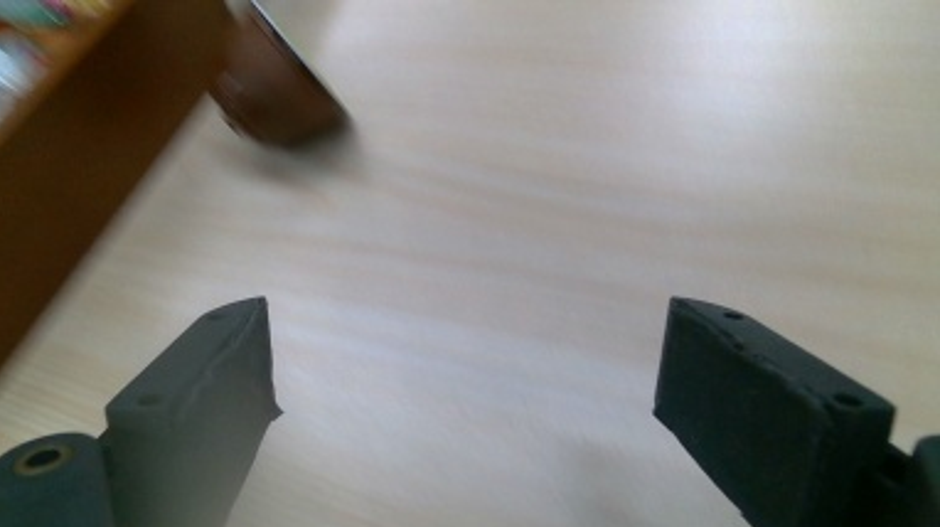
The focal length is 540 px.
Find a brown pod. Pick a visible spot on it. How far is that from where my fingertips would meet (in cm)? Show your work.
Where the fingertips would meet: pixel (459, 326), depth ≈ 11.2 cm
Brown pod: pixel (279, 104), depth ≈ 18.7 cm
Ahead = object depth − fingertip depth = 18.7 − 11.2 = 7.5 cm
Right of the fingertips ≈ -5.7 cm
Down from the fingertips ≈ -7.3 cm
Distance = √(ahead² + right² + down²) = √(7.5² + (-5.7)² + (-7.3)²) = 11.9 cm
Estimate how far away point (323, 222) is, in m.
0.186
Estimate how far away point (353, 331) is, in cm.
16.4
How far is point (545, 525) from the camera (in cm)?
13.2
